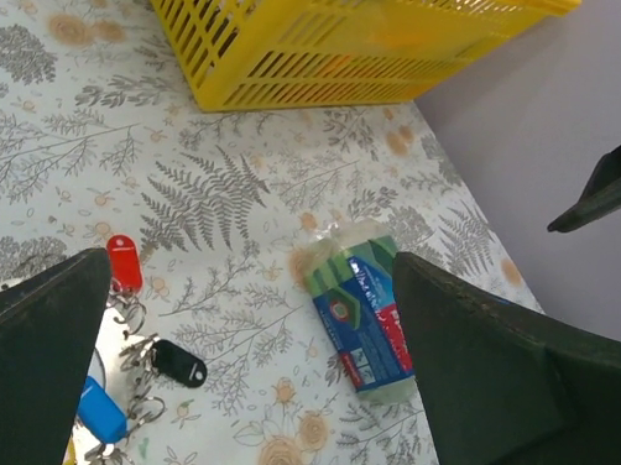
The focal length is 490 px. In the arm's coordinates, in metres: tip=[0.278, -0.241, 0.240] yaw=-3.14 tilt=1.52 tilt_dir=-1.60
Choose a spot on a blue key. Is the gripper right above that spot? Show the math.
Blue key: at (99, 413)
Where the gripper would land: (59, 408)
Gap right in the picture: about 0.022 m
Gap up in the picture: about -0.003 m
Picture right, in the arm's axes = (cos(yaw), sin(yaw)) = (cos(-3.14), sin(-3.14)) = (-1.000, -0.002)
Picture up, in the arm's axes = (-sin(yaw), cos(yaw)) = (0.002, -1.000)
Move = gap right * picture right + gap up * picture up = 0.022 * (-1.000, -0.002) + (-0.003) * (0.002, -1.000) = (-0.022, 0.003) m
Goal = tip + move = (0.278, -0.241) + (-0.022, 0.003) = (0.256, -0.238) m
Distance to move = sqrt((-0.022)^2 + 0.003^2) = 0.022 m
Lined up (within 0.02 m)? 0.022 >= 0.02, so no
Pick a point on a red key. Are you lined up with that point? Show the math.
Red key: at (128, 275)
Where the gripper would land: (59, 408)
Gap right in the picture: about 0.025 m
Gap up in the picture: about 0.095 m
Picture right, in the arm's axes = (cos(yaw), sin(yaw)) = (cos(-3.14), sin(-3.14)) = (-1.000, -0.002)
Picture up, in the arm's axes = (-sin(yaw), cos(yaw)) = (0.002, -1.000)
Move = gap right * picture right + gap up * picture up = 0.025 * (-1.000, -0.002) + 0.095 * (0.002, -1.000) = (-0.025, -0.095) m
Goal = tip + move = (0.278, -0.241) + (-0.025, -0.095) = (0.253, -0.336) m
Distance to move = sqrt((-0.025)^2 + (-0.095)^2) = 0.098 m
Lined up (within 0.02 m)? 0.098 >= 0.02, so no
